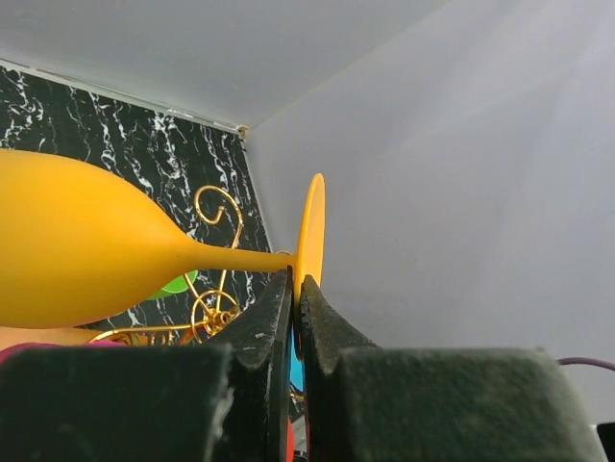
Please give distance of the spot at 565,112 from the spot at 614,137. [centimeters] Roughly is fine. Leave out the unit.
8
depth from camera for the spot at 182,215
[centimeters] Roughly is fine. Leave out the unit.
76
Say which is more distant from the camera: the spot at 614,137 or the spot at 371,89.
spot at 371,89
